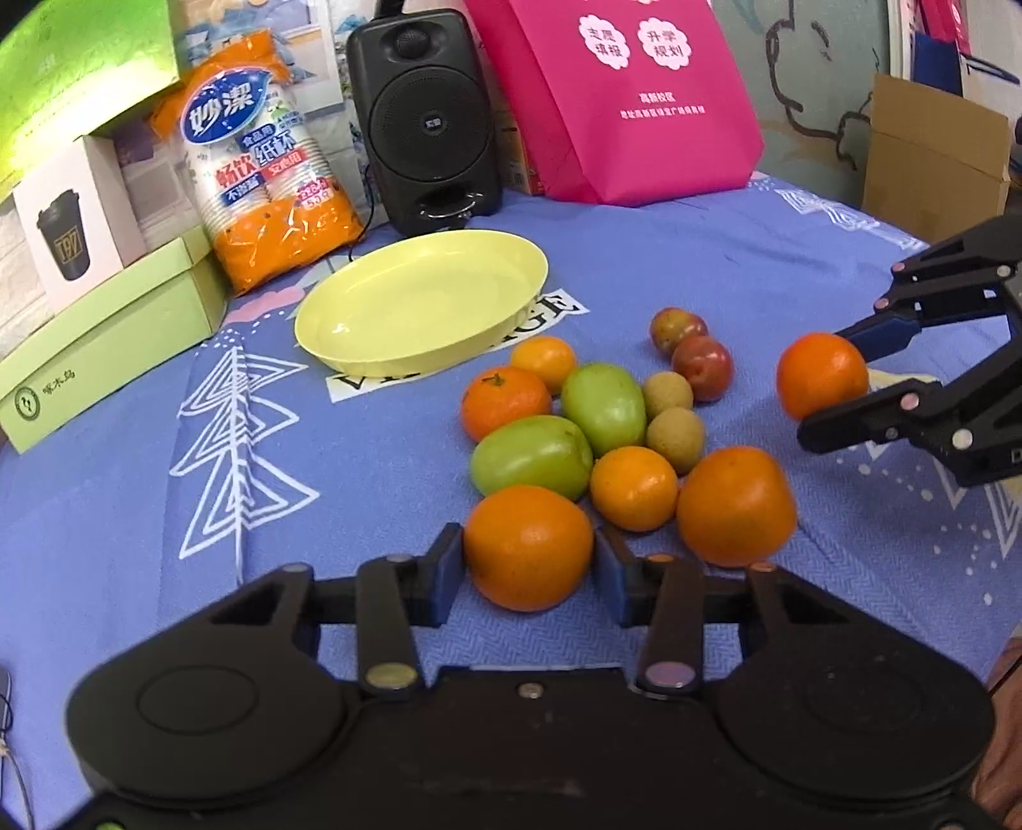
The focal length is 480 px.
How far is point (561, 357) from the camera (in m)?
0.237
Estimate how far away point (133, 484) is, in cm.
21.6
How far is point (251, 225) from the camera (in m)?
0.366
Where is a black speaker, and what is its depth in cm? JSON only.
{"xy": [420, 96], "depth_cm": 35.6}
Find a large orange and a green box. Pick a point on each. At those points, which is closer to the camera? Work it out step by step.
Large orange: pixel (527, 537), depth ≈ 13.4 cm
Green box: pixel (165, 304), depth ≈ 30.5 cm
Depths: 13.4 < 30.5
Closer: large orange
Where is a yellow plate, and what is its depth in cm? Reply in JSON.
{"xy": [423, 304], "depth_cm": 33.0}
